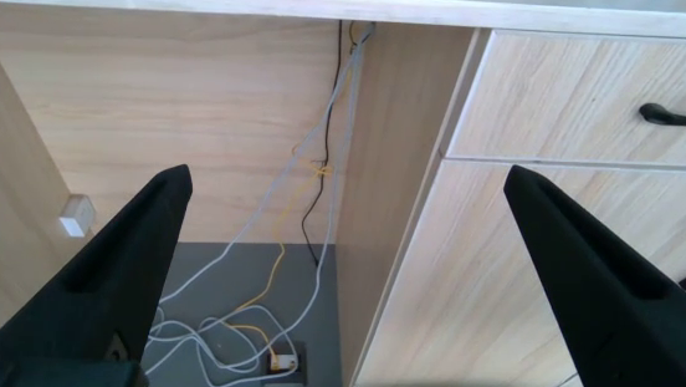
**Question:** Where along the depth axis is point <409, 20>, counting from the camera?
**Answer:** 27.4 centimetres

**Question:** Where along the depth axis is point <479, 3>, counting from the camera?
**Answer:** 27.0 centimetres

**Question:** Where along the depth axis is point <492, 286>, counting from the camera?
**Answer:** 50.7 centimetres

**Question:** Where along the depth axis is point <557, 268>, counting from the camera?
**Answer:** 10.7 centimetres

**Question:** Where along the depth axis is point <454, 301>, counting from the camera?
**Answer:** 53.7 centimetres

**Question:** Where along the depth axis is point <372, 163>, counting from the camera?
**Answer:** 65.2 centimetres

